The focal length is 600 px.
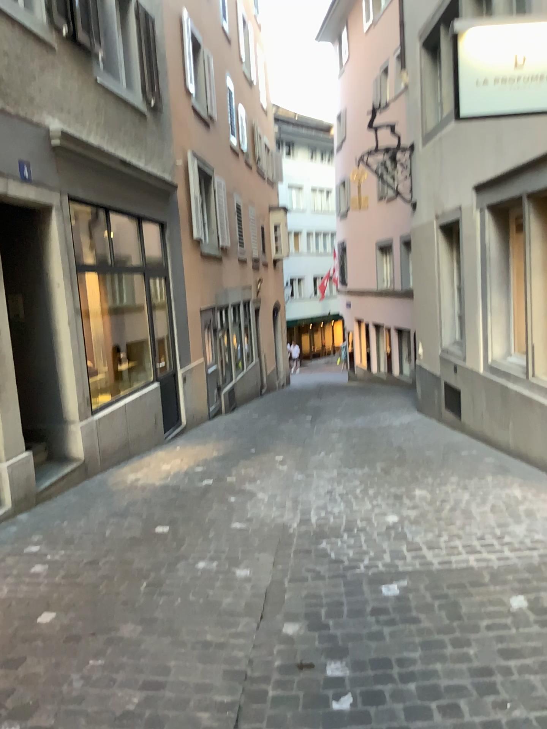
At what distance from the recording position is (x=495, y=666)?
7.37 ft

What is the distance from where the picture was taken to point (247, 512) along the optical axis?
4367 millimetres

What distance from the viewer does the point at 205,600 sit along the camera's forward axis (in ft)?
9.72

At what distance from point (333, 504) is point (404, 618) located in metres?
1.81

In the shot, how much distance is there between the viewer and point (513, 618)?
2.59 m

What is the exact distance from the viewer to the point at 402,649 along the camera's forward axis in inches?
95.2

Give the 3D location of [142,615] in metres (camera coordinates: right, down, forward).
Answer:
(-0.61, 1.22, 2.84)

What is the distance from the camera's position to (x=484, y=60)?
3762 millimetres

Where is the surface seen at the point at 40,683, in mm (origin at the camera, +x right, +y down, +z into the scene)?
(-885, 1246, 2297)

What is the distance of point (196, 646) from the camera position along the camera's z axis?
2.54 metres

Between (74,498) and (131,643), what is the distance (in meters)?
2.55

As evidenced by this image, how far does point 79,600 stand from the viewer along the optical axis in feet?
9.89

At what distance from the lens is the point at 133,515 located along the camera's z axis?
4359 millimetres

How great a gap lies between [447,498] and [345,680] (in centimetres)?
235

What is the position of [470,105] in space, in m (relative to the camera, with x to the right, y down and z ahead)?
(1.28, -1.63, 3.92)
